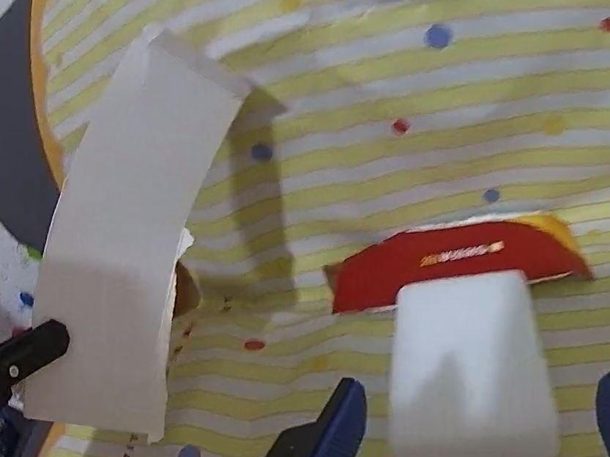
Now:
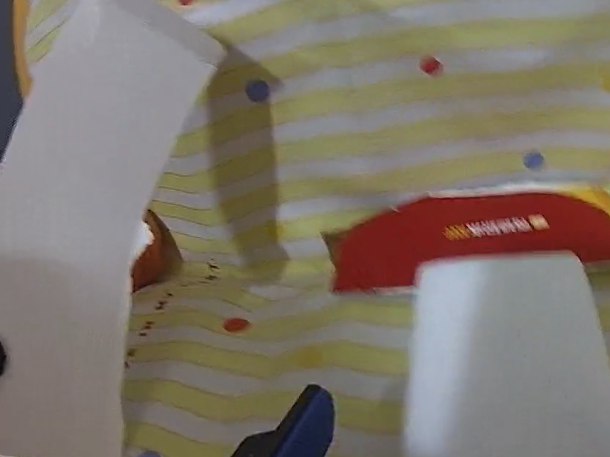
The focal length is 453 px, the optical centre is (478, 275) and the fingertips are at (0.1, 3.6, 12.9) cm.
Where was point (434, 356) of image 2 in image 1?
[412, 354]
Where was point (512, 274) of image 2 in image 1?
[471, 289]
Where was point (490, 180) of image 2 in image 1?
[457, 215]
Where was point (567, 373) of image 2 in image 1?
[510, 361]
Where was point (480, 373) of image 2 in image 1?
[446, 363]
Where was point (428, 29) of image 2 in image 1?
[395, 98]
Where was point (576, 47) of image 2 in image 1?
[517, 101]
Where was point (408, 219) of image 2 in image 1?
[391, 251]
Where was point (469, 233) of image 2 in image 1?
[440, 259]
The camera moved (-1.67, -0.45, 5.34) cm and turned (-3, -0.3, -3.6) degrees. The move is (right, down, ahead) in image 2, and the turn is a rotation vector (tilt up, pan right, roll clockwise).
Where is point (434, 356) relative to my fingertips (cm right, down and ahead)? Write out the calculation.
In image 1: (412, 354)
Lens distortion: small
With the camera's turn undone = (412, 354) rotated by (3, 0.3, 3.6) degrees = (411, 326)
Disparity in y = 326 - 356 = -30 px
Pixels from centre = 326 - 275 = 51 px
Depth = (focal length * move down - pixels from centre * move ahead) / disparity = (453 * (-0.45) - 51 * 5.34) / (-30) = (-203.85 - 272.34) / (-30) = -476.19 / (-30) = 15.9 cm
Right of the camera = (x - centre x) * depth / focal length = (434 - 478) * 15.9 / 453 = -1.5 cm
Down from the camera = (y - centre y) * depth / focal length = (356 - 275) * 15.9 / 453 = 2.8 cm
From the fingertips = (right, down, depth) - fingertips = (-1.5, 2.8, 15.9) - (0.1, 3.6, 12.9) = (-1.6, -0.8, 3.0) cm
Between the fingers? no
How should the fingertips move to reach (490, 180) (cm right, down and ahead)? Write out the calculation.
In image 1: (457, 215)
Lens distortion: small
With the camera's turn undone = (457, 215) rotated by (3, 0.3, 3.6) degrees = (464, 190)
Disparity in x = 464 - 490 = -26 px
Pixels from centre = 464 - 478 = -14 px
Depth = (focal length * move right - pixels from centre * move ahead) / disparity = (453 * (-1.67) - (-14) * 5.34) / (-26) = (-756.51 - (-74.76)) / (-26) = -681.75 / (-26) = 26.2 cm
Right of the camera = (x - centre x) * depth / focal length = (490 - 478) * 26.2 / 453 = 0.7 cm
Down from the camera = (y - centre y) * depth / focal length = (180 - 275) * 26.2 / 453 = -5.5 cm
From the fingertips = (right, down, depth) - fingertips = (0.7, -5.5, 26.2) - (0.1, 3.6, 12.9) = (0.6, -9.1, 13.3) cm
Between the fingers? no
